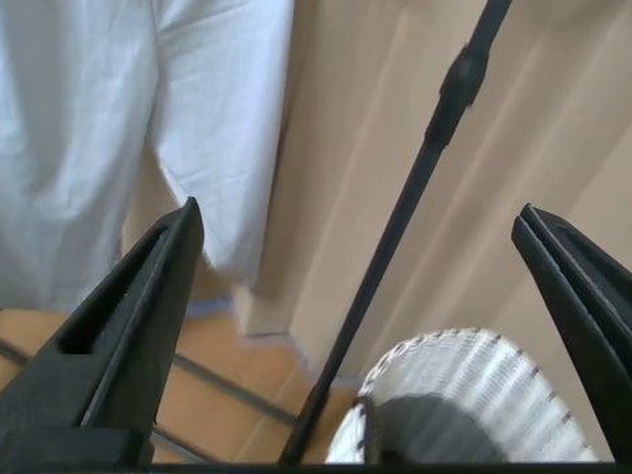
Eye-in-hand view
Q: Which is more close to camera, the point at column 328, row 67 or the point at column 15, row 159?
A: the point at column 15, row 159
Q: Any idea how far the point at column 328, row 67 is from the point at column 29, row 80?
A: 400 mm
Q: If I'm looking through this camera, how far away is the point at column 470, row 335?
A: 614 mm
